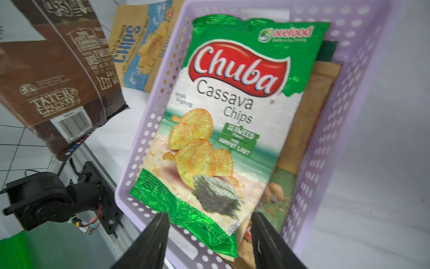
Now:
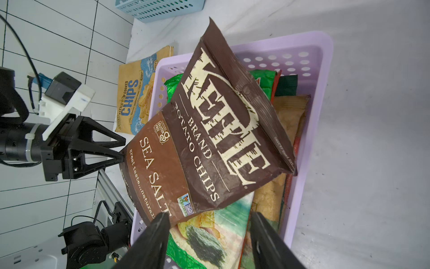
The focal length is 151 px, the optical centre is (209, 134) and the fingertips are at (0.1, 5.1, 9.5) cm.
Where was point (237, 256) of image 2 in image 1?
[256, 203]
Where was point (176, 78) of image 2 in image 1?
[205, 19]
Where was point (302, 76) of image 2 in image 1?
[340, 45]
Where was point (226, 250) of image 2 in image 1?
[243, 198]
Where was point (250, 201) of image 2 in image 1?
[278, 151]
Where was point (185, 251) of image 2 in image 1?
[188, 203]
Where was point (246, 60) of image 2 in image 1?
[298, 11]
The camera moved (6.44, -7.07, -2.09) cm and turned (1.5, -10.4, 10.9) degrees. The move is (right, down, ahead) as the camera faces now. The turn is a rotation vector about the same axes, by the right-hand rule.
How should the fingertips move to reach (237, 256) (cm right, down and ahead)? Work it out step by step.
In image 1: (256, 203)
Lens distortion: small
Corrected for the turn = (256, 203) rotated by (-1.5, 10.4, -10.9) degrees = (303, 200)
Disparity in x = 303 - 237 = 66 px
Pixels from centre = 303 - 209 = 94 px
Depth = (focal length * move right - pixels from centre * move ahead) / disparity = (151 * 6.44 - 94 * (-2.09)) / 66 = (972.44 - (-196.46)) / 66 = 1168.9 / 66 = 17.7 cm
Right of the camera ~ 3.3 cm
Down from the camera ~ 13.4 cm
Offset = (right, down, depth) - fingertips = (3.3, 13.4, 17.7) - (0.1, 5.1, 9.5) = (3.2, 8.3, 8.2) cm
If I closed now, would that point be between the fingertips? no
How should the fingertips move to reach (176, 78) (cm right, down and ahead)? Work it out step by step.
In image 1: (205, 19)
Lens distortion: small
Corrected for the turn = (205, 19) rotated by (-1.5, 10.4, -10.9) degrees = (211, 25)
Disparity in y = 25 - 78 = -53 px
Pixels from centre = 25 - 134 = -109 px
Depth = (focal length * move down - pixels from centre * move ahead) / disparity = (151 * (-7.07) - (-109) * (-2.09)) / (-53) = (-1067.57 - 227.81) / (-53) = -1295.38 / (-53) = 24.4 cm
Right of the camera ~ -5.4 cm
Down from the camera ~ -8.5 cm
Offset = (right, down, depth) - fingertips = (-5.4, -8.5, 24.4) - (0.1, 5.1, 9.5) = (-5.5, -13.6, 14.9) cm
If I closed now, would that point be between the fingertips? no
